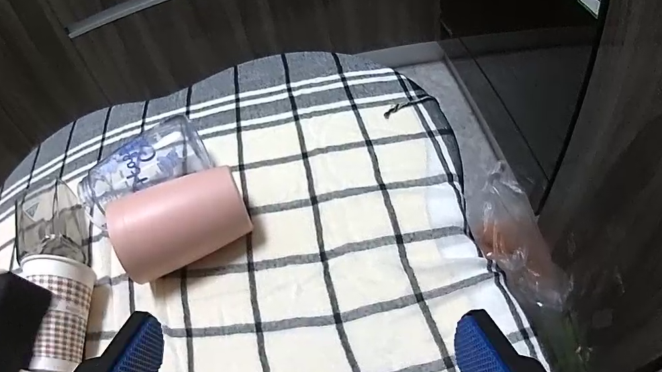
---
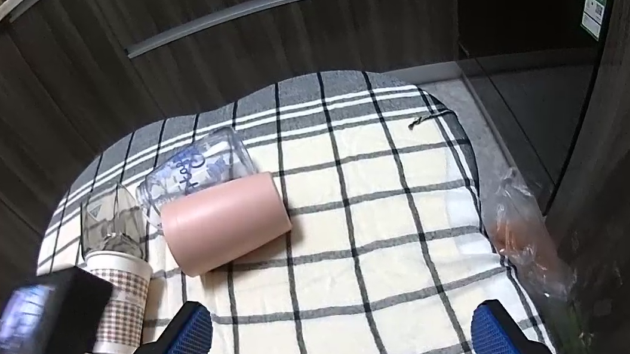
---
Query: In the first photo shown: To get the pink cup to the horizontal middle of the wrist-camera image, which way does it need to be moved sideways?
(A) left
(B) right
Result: B
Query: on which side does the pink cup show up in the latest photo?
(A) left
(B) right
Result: A
